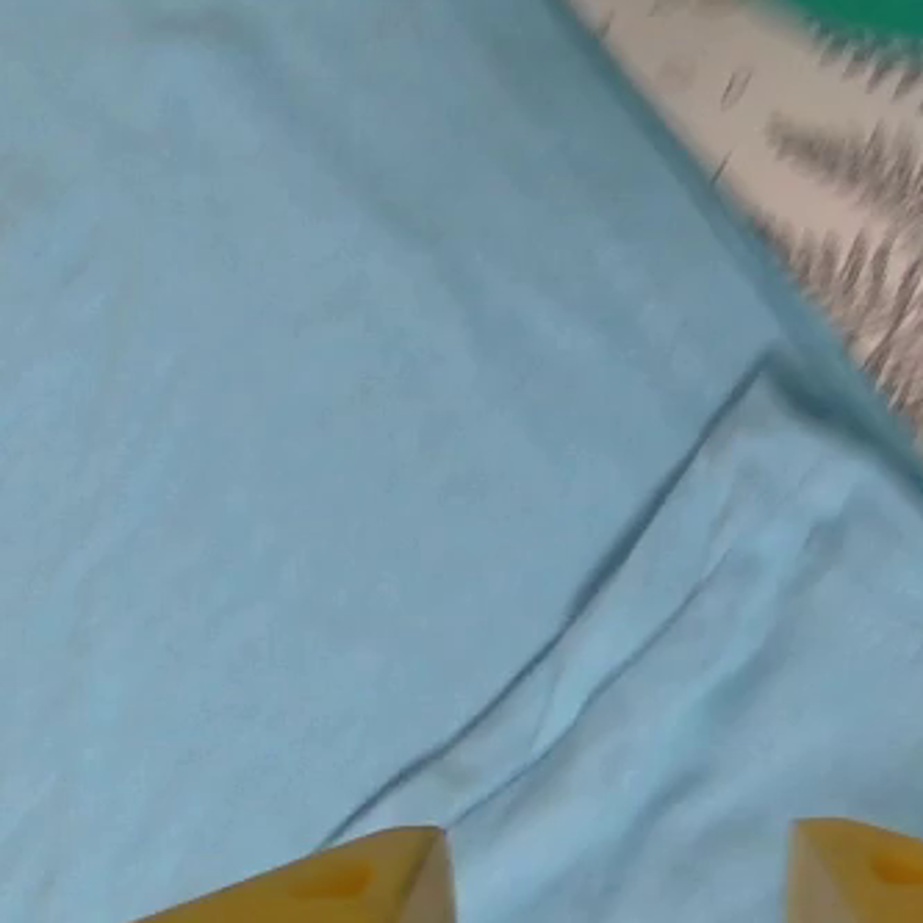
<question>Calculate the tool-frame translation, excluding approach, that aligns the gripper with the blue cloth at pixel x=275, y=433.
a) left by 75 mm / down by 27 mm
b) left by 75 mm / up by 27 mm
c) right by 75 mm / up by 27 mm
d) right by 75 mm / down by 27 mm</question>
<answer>a) left by 75 mm / down by 27 mm</answer>
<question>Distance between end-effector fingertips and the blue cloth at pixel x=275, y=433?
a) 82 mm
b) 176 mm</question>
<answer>b) 176 mm</answer>
